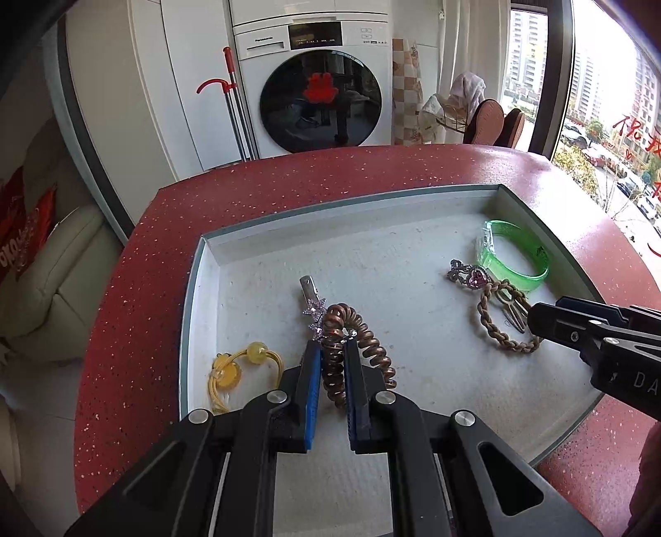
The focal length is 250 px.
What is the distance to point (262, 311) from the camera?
6.77 inches

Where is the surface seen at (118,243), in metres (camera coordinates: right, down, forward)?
(-0.924, -0.168, 0.799)

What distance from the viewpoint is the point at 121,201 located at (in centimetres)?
65.1

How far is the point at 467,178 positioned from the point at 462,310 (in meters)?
0.213

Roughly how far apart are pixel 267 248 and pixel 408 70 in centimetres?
115.6

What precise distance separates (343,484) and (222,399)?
0.084 metres

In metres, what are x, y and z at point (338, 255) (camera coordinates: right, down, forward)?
(0.004, -0.021, 0.198)

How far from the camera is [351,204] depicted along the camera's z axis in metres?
0.195

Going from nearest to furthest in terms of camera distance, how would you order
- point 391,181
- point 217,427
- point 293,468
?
point 217,427, point 293,468, point 391,181

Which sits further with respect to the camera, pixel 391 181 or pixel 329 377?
pixel 391 181

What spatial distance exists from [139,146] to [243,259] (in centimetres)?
75.3

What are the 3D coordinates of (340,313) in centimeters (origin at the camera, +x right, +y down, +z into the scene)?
(0.4, 1.7, 13.7)

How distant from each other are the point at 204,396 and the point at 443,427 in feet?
0.411

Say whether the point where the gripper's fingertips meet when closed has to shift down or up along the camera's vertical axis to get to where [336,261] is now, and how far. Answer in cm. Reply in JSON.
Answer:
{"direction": "up", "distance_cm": 5.1}

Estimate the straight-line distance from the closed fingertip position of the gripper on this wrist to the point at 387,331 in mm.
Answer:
42

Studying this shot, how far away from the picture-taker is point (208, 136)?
2.765ft

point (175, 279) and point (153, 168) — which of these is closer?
point (175, 279)

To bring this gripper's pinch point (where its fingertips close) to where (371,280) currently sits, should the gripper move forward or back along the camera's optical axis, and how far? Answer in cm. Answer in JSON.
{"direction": "forward", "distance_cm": 5.0}

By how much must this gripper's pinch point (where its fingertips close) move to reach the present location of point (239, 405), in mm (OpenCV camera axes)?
(-55, 38, 1)

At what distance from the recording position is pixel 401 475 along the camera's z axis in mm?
45

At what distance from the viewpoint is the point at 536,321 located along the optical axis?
0.365ft

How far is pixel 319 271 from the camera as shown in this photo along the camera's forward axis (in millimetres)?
190

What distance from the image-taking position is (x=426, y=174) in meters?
0.284

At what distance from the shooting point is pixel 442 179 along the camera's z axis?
0.902ft

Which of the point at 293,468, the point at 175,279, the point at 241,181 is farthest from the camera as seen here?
the point at 241,181

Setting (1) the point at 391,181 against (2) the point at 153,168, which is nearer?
(1) the point at 391,181

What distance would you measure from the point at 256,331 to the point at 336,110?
39.93 inches
